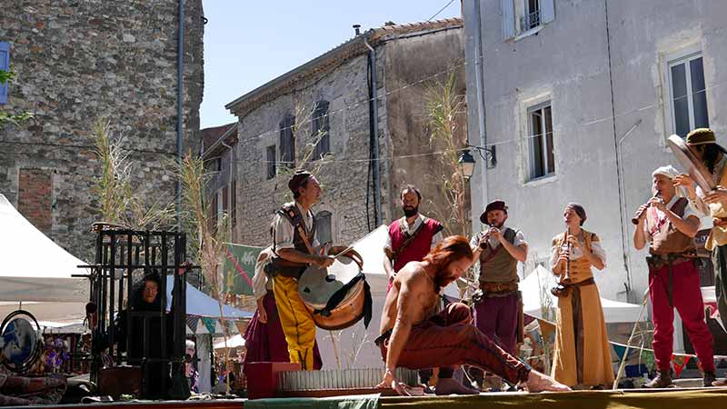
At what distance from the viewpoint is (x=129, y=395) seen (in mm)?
6051

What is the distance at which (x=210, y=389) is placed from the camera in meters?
13.6

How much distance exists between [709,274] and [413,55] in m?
10.5

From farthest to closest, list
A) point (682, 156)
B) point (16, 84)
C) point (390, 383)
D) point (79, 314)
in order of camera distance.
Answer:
point (16, 84) > point (79, 314) > point (682, 156) > point (390, 383)

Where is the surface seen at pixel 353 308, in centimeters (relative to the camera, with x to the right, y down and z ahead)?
(-7, 68, 626)

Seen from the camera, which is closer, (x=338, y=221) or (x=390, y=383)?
(x=390, y=383)

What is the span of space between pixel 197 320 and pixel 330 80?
829 centimetres

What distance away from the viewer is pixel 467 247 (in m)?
5.20

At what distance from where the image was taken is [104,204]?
14812 mm

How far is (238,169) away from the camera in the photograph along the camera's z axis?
92.0 ft

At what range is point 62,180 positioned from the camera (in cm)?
2023

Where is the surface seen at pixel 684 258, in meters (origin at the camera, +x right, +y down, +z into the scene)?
(2.03, 0.34, 6.08)

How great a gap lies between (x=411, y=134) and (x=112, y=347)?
15807 millimetres

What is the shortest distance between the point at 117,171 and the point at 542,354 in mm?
8002

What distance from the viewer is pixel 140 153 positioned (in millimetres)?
21031

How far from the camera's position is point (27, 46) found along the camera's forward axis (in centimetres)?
2023

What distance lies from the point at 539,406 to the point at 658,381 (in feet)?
5.66

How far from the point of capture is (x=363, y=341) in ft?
37.3

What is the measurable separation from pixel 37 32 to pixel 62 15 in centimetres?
67

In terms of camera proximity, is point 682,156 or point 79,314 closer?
point 682,156

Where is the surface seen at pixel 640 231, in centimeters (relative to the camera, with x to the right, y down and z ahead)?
(184, 18, 638)

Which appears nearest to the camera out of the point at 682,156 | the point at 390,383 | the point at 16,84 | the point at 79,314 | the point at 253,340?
the point at 390,383
